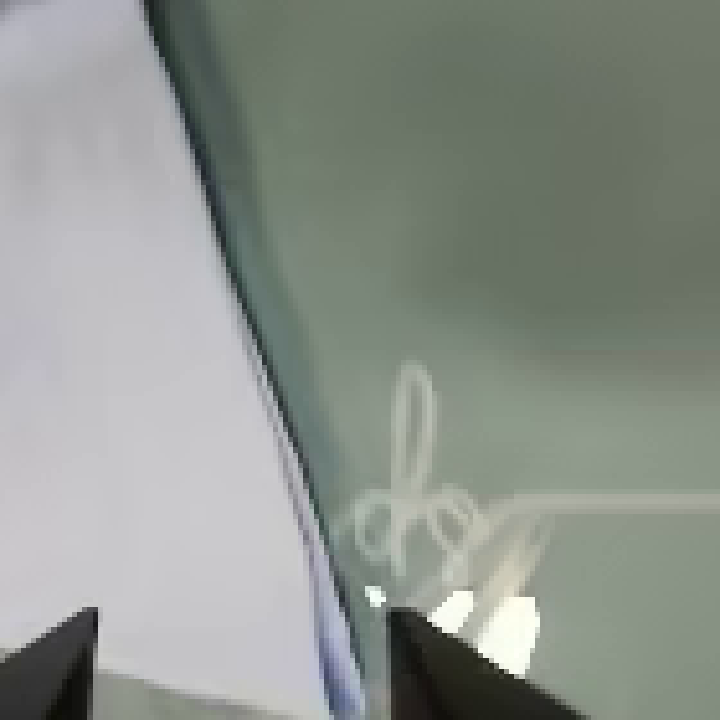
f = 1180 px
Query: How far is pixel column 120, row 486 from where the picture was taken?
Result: About 27.8cm
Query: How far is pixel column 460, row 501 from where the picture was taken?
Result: About 22.5cm
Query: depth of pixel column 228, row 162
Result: About 22.0cm
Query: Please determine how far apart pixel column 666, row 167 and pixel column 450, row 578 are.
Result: About 9.4cm
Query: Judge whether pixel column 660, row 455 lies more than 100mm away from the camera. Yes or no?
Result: Yes
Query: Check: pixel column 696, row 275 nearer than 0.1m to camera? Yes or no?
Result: No
